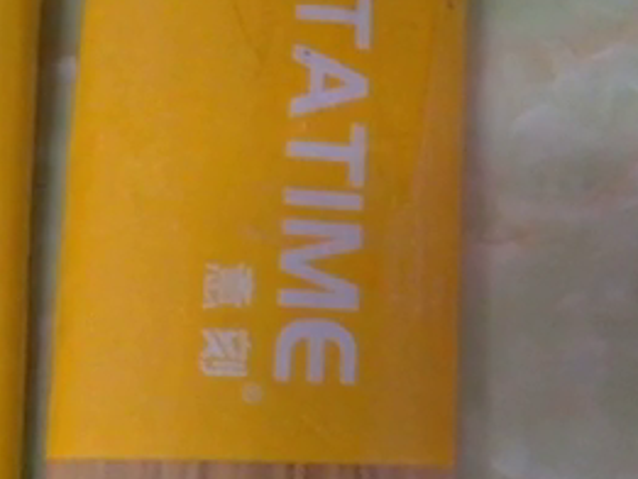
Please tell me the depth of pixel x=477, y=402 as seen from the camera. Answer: 7.9 inches
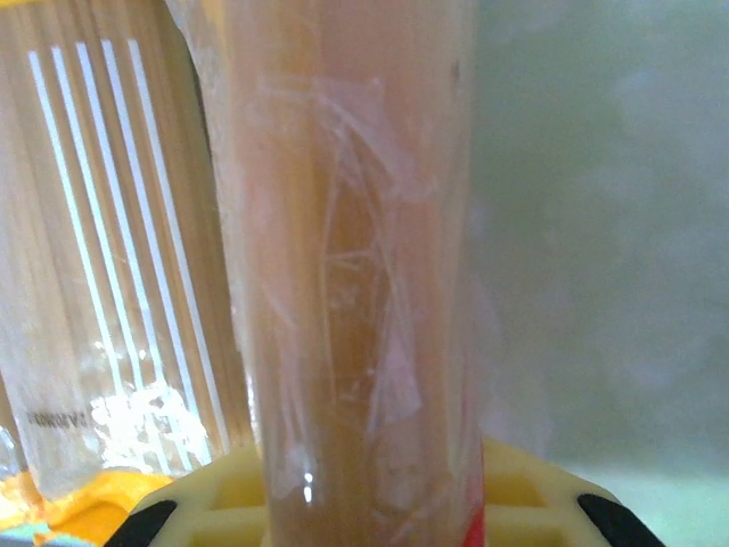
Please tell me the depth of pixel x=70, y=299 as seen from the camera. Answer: 4.3 inches
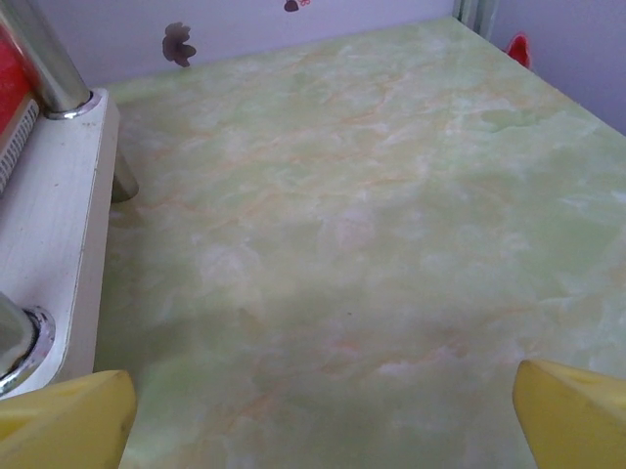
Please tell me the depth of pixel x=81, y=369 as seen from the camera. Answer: 4.7 inches
